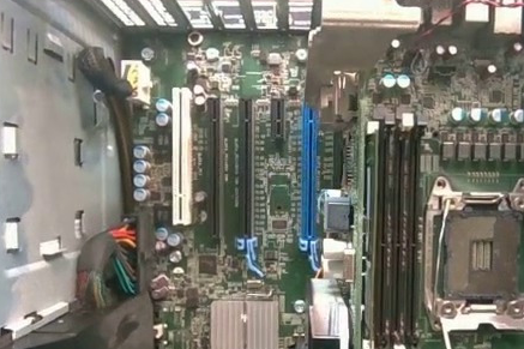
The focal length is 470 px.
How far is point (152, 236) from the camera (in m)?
0.306
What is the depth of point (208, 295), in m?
0.314
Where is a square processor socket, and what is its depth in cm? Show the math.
Position in the image: (481, 240)
Edge pixels: (481, 300), (484, 212)
Size in the image = √((484 − 481)² + (300 − 212)²) = 88 px
True size ≈ 5.9 cm
Depth = focal length × true size / size in the image = 470 × 5.9 / 88 = 31.5 cm
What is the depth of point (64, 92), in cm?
23.3
